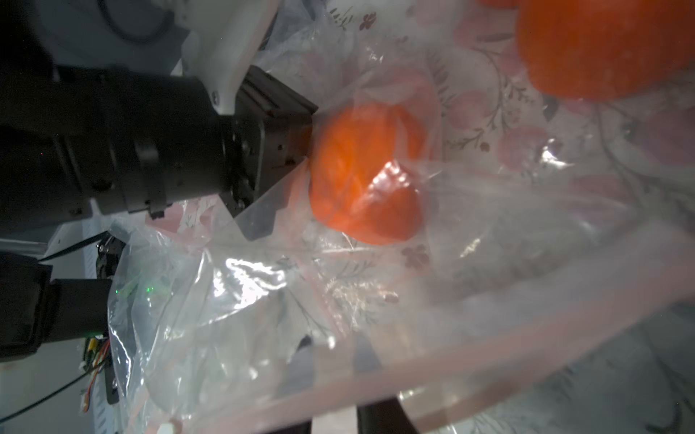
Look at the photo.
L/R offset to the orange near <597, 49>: 110 mm right.
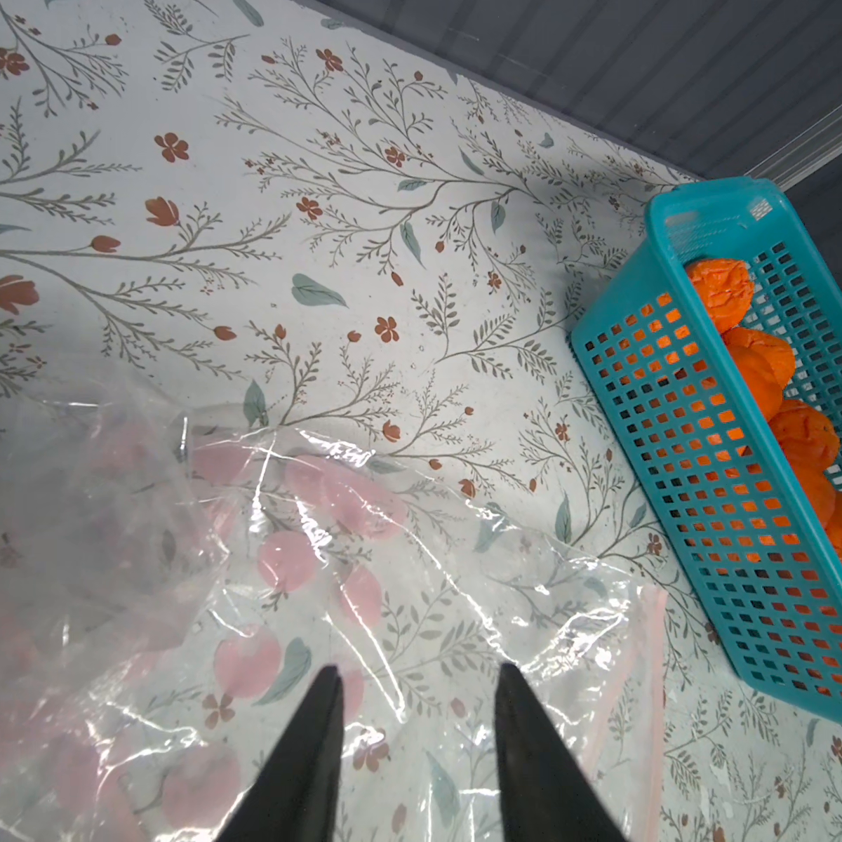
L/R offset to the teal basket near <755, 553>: 210 mm right.
